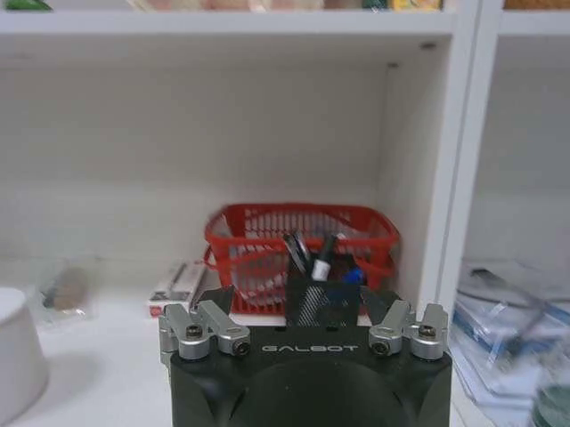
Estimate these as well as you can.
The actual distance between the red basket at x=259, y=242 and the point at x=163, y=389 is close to 18cm.
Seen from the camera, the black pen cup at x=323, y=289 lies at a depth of 33cm.
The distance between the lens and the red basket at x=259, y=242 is 41cm.
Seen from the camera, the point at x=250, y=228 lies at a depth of 58cm.
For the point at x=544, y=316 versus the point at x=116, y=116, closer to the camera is the point at x=544, y=316.
